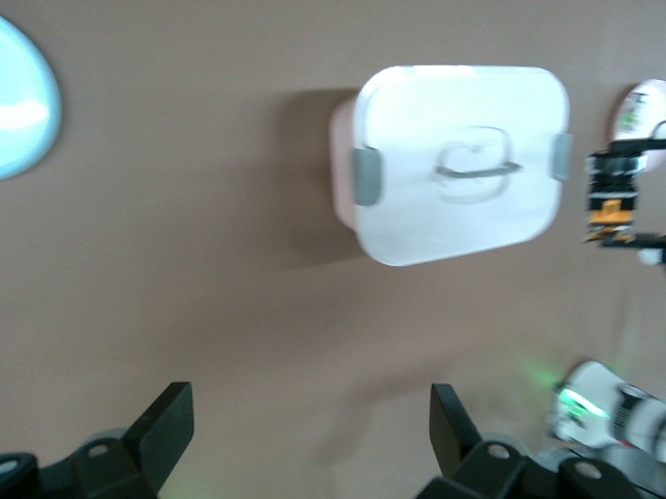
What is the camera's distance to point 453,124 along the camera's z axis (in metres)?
0.50

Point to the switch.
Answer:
(612,210)

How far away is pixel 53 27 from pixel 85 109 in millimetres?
87

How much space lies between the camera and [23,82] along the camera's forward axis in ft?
1.44

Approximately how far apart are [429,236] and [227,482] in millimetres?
533

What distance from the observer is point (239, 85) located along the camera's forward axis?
1.742 ft

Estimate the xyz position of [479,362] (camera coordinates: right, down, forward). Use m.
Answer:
(0.300, 0.227, 0.843)

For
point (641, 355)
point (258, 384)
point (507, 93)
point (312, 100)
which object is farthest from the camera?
point (641, 355)

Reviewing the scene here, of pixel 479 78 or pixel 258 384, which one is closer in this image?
pixel 479 78

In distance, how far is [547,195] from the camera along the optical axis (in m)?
0.59

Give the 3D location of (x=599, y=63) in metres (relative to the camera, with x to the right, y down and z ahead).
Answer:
(0.508, -0.367, 0.770)

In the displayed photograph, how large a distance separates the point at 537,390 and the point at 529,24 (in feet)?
2.55

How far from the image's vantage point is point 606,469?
9.5 cm

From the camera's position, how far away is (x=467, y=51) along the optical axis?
0.65 metres

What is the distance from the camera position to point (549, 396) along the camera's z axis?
3.194ft

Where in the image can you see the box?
(449, 125)

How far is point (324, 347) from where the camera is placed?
68.4cm

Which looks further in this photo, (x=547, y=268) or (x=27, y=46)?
(x=547, y=268)

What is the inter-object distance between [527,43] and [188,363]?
76.9cm
